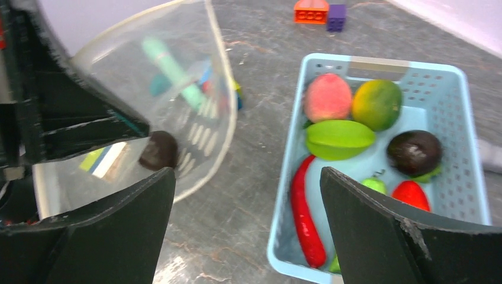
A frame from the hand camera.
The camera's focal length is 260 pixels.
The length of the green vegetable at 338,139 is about 3.8in.
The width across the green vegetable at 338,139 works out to 2.2in.
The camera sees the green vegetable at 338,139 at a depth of 13.6in.
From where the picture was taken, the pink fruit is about 14.0in away.
